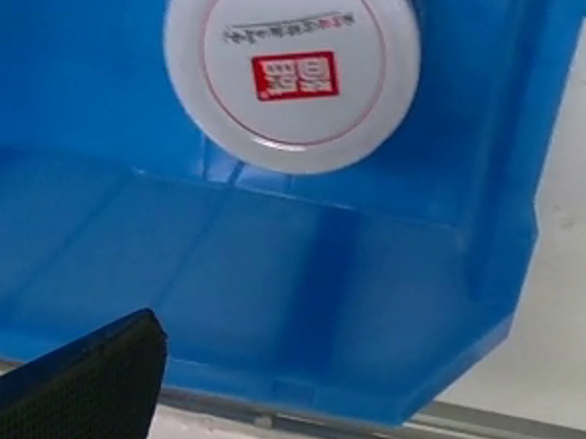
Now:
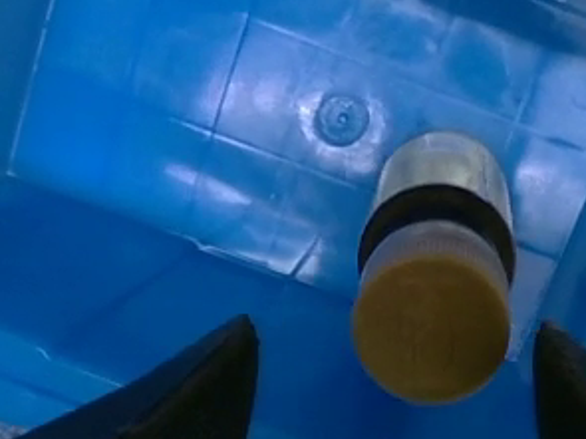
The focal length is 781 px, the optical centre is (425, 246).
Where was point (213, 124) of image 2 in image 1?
out of view
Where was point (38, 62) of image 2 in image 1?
out of view
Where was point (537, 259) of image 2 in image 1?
out of view
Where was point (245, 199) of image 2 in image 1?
out of view
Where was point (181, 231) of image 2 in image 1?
out of view
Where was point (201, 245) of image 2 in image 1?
out of view
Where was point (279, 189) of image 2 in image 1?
out of view
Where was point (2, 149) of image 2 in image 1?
out of view
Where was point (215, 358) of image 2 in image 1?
on the gripper
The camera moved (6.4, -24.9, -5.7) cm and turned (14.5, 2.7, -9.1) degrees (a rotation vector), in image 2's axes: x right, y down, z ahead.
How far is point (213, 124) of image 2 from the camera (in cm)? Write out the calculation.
Same point in image 1: out of view, so can't triangulate
Depth ≈ 27.9 cm
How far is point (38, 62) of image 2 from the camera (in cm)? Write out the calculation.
Same point in image 1: out of view, so can't triangulate
Depth ≈ 27.6 cm
